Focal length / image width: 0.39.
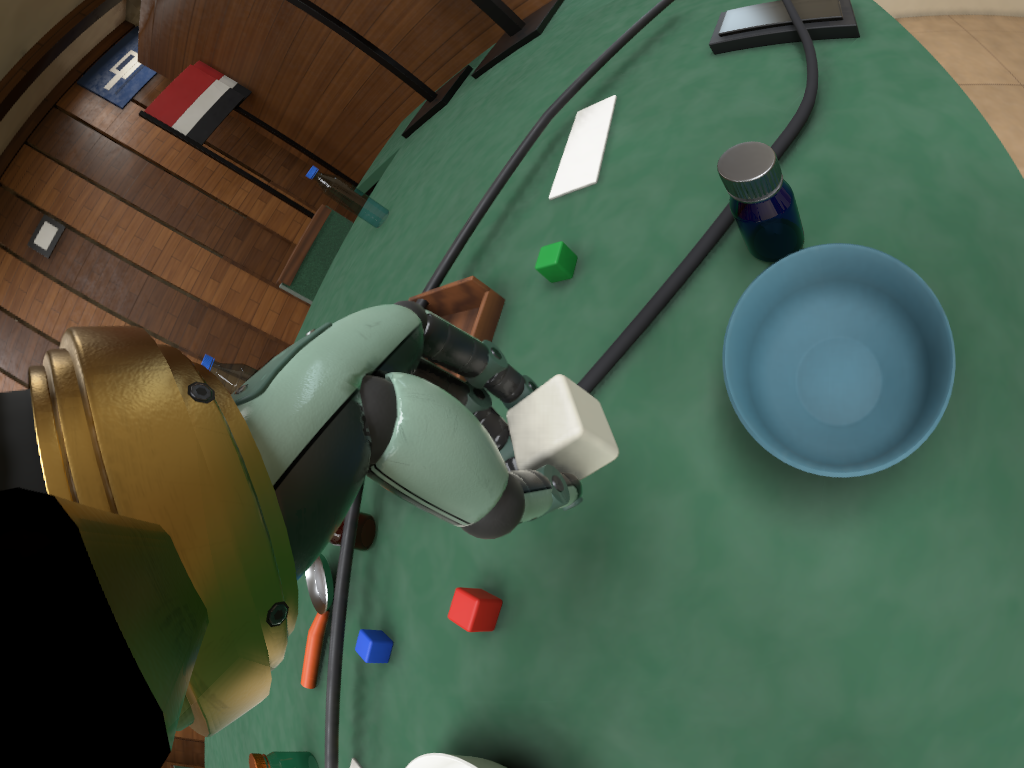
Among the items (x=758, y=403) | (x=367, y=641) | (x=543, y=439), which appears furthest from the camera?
(x=367, y=641)

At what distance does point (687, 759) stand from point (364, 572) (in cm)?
38.4

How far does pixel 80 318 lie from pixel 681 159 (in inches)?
130.49

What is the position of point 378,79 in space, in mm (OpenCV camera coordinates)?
(-758, -1729, 1753)

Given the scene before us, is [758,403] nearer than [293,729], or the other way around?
[758,403]

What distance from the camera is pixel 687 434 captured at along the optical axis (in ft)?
0.770

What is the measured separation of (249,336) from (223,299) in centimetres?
34.6

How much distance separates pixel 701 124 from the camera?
32.6cm

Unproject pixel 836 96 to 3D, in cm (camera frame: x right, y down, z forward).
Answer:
(29.8, -26.4, 21.7)

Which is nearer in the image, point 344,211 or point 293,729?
point 293,729

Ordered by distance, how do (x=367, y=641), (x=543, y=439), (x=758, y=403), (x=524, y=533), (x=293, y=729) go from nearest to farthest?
(x=543, y=439) < (x=758, y=403) < (x=524, y=533) < (x=367, y=641) < (x=293, y=729)

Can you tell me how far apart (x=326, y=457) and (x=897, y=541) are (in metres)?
0.238

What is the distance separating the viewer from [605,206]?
1.238 ft

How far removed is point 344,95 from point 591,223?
2464 mm

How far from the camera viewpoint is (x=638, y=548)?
0.226m

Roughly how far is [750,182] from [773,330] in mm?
86

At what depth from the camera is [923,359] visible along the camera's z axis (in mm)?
126

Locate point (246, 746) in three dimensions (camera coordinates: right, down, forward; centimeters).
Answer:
(-59.2, 80.8, 49.5)

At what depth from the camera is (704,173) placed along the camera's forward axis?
0.989 feet

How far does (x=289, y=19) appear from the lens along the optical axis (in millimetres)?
1319

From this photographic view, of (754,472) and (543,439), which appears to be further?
(754,472)

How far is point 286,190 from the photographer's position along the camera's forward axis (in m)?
2.647

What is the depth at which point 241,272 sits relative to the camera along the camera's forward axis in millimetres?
2446
